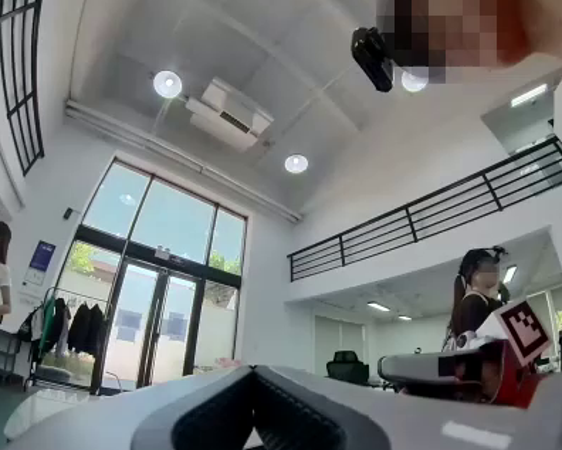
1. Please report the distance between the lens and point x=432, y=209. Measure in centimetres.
363.7
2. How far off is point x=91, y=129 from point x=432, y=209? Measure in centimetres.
674.4
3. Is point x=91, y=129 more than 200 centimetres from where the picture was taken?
Yes
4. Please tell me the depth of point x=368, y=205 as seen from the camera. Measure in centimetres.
466.7
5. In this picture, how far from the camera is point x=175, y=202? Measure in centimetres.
444.5
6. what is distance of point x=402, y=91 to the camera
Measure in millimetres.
4573
